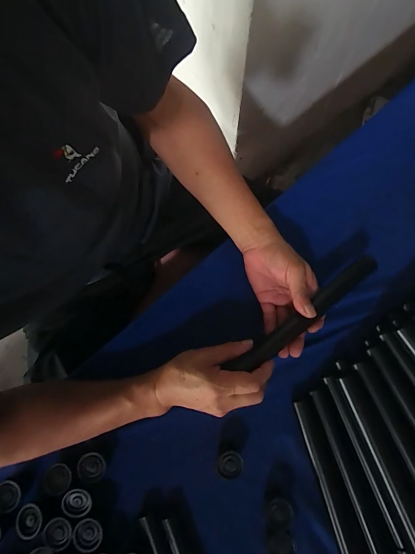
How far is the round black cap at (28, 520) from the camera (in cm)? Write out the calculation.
Endpoints: (28, 503), (28, 540)
True size ≈ 4.5 cm
Size in the image = 540 - 503 = 37 px
Focal length ≈ 290 px
Distance = focal length × true size / size in the image = 290 × 4.5 / 37 = 35.3 cm
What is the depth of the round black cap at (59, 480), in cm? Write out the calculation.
Endpoints: (57, 464), (57, 496)
True size ≈ 4.1 cm
Size in the image = 496 - 464 = 32 px
Distance = focal length × true size / size in the image = 290 × 4.1 / 32 = 37.2 cm
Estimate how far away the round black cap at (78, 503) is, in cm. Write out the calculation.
Endpoints: (61, 503), (92, 503)
True size ≈ 3.8 cm
Size in the image = 92 - 61 = 31 px
Distance = focal length × true size / size in the image = 290 × 3.8 / 31 = 35.5 cm
